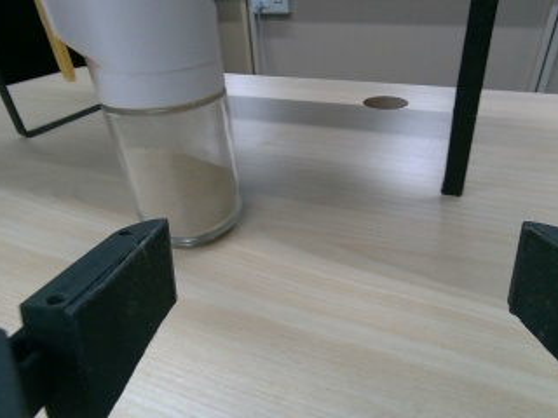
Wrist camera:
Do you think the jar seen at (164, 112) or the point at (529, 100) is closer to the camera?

It looks like the jar seen at (164, 112) is nearer.

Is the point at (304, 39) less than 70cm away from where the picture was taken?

no

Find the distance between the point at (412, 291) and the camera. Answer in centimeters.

Somewhere near 21.5cm.

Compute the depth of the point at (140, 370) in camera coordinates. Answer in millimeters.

Around 182mm.

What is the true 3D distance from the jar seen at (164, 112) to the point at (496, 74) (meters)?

Estimated: 1.398m.

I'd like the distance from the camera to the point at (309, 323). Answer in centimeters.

Roughly 20.0cm.

